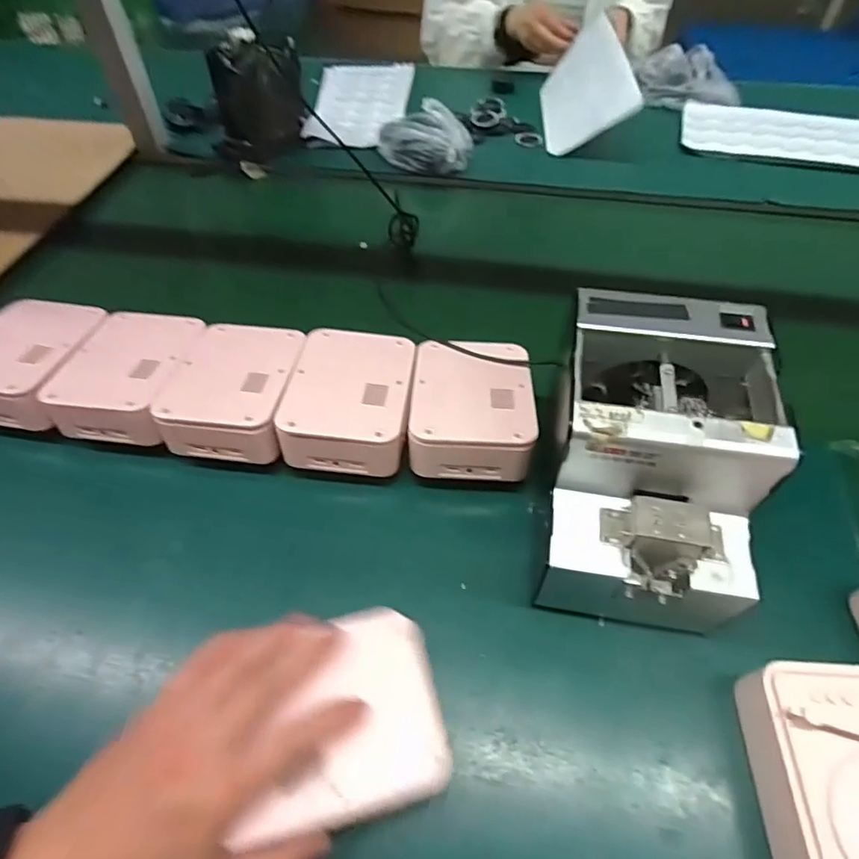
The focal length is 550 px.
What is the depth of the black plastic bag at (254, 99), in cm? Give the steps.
Edge pixels: (252, 38), (253, 163)
Physical size: about 17.6 cm
Size in the image = sqrt((253 - 252)^2 + (163 - 38)^2) = 125 px
Distance from the camera = focal length * physical size / size in the image = 550 * 17.6 / 125 = 77.4 cm
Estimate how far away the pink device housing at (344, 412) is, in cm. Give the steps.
Edge pixels: (352, 331), (335, 473)
Physical size: about 12.2 cm
Size in the image = sqrt((352 - 335)^2 + (473 - 331)^2) = 143 px
Distance from the camera = focal length * physical size / size in the image = 550 * 12.2 / 143 = 46.9 cm
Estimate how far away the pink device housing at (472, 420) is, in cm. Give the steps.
Edge pixels: (472, 341), (472, 481)
Physical size: about 11.8 cm
Size in the image = 481 - 341 = 140 px
Distance from the camera = focal length * physical size / size in the image = 550 * 11.8 / 140 = 46.4 cm
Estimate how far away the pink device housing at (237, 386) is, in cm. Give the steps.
Edge pixels: (167, 447), (305, 336)
Physical size: about 15.6 cm
Size in the image = sqrt((305 - 167)^2 + (447 - 336)^2) = 177 px
Distance from the camera = focal length * physical size / size in the image = 550 * 15.6 / 177 = 48.5 cm
